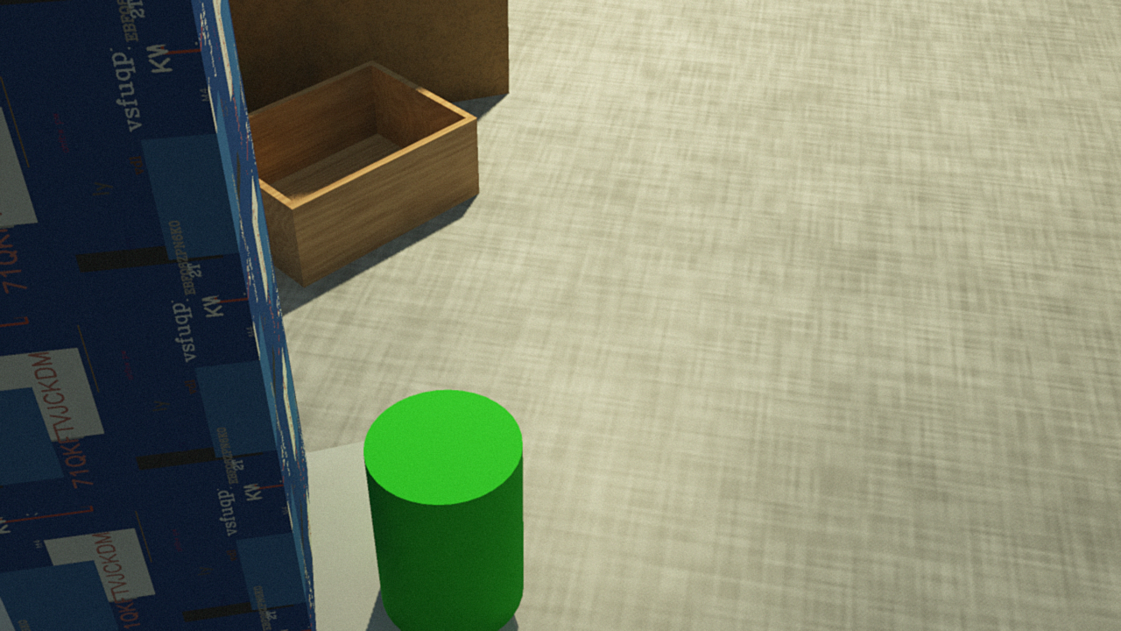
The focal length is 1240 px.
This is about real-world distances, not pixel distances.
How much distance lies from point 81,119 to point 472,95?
0.52 m

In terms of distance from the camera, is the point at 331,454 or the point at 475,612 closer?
the point at 475,612

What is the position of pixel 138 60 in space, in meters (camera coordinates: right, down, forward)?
(-0.068, -0.041, 0.200)

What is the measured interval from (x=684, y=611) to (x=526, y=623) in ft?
0.19

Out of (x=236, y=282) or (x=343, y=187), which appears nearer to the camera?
(x=236, y=282)

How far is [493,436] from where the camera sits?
300mm

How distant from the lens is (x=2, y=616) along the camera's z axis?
323 mm

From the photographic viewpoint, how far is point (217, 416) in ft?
0.83

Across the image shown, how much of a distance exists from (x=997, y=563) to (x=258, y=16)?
441 millimetres

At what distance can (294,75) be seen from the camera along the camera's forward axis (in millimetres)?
667

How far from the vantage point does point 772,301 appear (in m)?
0.58

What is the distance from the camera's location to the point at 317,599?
328mm

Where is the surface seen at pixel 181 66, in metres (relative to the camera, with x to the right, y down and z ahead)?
(-0.062, -0.041, 0.202)

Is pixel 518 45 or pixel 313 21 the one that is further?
pixel 518 45

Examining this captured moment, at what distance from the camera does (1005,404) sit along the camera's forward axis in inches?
20.73

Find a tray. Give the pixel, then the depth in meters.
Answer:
(347, 143), 0.666 meters

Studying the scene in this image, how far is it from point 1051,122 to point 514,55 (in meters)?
0.32

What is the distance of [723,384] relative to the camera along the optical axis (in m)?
0.53
